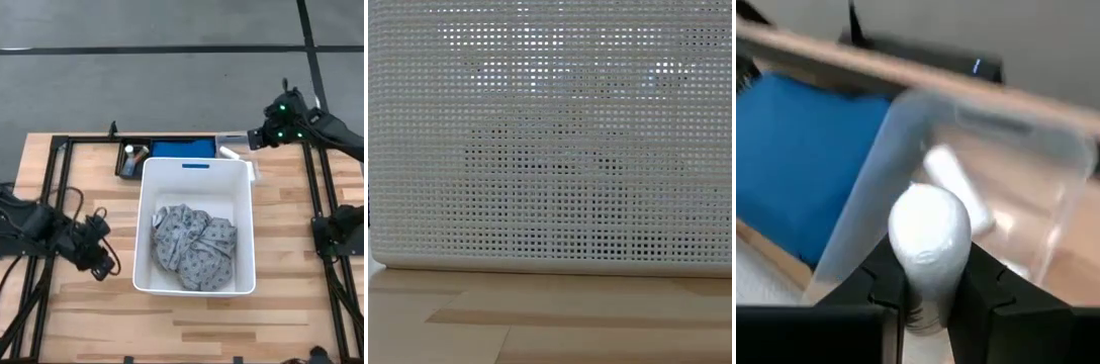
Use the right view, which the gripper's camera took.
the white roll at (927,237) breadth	0.6 in.
